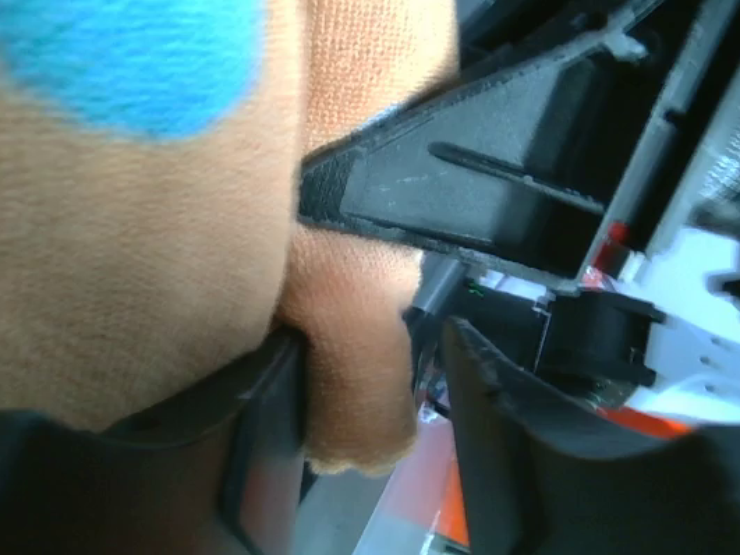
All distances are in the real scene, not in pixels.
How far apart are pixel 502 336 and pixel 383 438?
11.54 inches

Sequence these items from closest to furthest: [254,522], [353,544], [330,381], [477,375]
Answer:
1. [254,522]
2. [477,375]
3. [330,381]
4. [353,544]

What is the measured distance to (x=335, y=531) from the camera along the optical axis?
30.2 centimetres

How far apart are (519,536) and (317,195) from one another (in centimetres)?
7.4

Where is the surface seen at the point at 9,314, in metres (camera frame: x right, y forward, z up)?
(-0.054, 0.083, -0.006)

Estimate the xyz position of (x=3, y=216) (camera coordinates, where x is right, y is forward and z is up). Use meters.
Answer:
(-0.051, 0.077, 0.009)

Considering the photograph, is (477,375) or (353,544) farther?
(353,544)

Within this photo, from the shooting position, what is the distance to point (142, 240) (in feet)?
0.292

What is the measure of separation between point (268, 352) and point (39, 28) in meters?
0.069

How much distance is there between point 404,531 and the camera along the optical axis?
523 mm

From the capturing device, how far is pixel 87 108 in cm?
7.7

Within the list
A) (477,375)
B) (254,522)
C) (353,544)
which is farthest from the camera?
(353,544)

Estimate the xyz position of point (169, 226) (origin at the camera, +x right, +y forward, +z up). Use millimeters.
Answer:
(-33, 91, 9)

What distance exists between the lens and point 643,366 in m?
0.368

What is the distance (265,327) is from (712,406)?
0.353 m

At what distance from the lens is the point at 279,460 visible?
112 mm

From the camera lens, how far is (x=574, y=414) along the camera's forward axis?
8.2 centimetres

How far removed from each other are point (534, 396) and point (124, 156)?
76 mm

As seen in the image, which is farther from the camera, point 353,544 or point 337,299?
point 353,544

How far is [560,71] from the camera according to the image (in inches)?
5.00

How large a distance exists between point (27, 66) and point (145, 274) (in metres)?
0.035

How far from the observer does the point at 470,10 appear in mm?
277

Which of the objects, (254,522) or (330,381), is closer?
(254,522)
